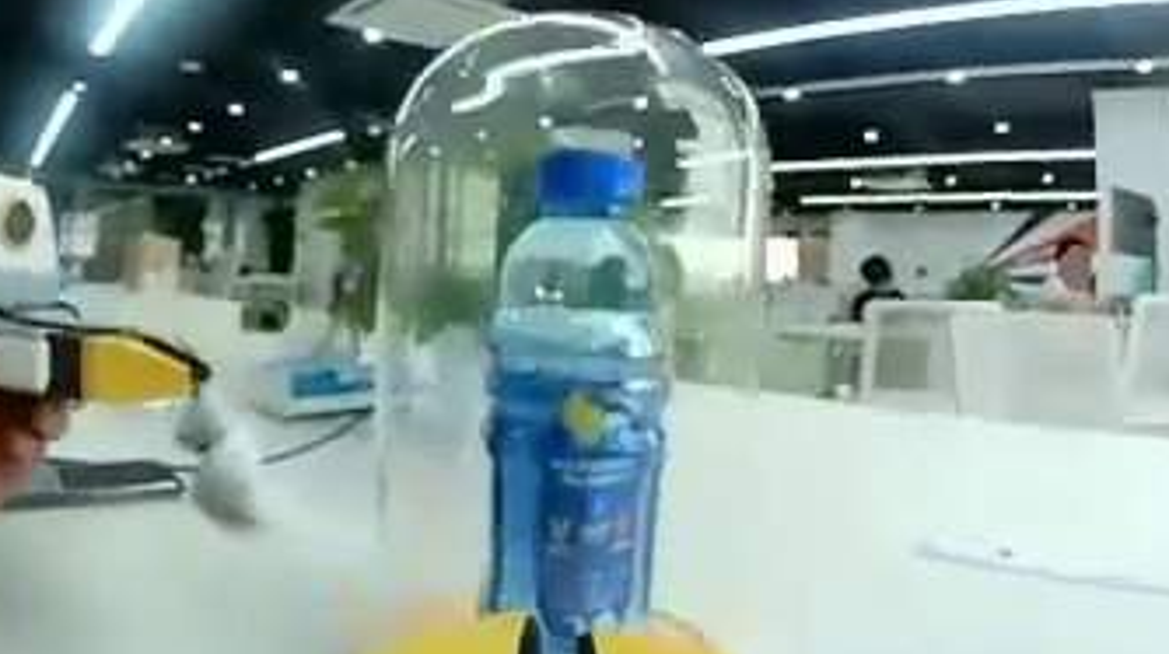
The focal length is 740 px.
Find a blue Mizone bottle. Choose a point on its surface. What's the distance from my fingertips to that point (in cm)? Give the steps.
Where the fingertips would meet: pixel (625, 568), depth: about 12.8 cm
Blue Mizone bottle: pixel (579, 382), depth: about 24.7 cm
Ahead = object depth - fingertip depth = 24.7 - 12.8 = 11.9 cm
Right of the fingertips: about -0.6 cm
Down from the fingertips: about -1.6 cm
Distance = sqrt(ahead^2 + right^2 + down^2) = sqrt(11.9^2 + (-0.6)^2 + (-1.6)^2) = 12.0 cm
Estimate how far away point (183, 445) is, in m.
0.615
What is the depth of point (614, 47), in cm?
26.1
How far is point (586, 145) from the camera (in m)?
0.264
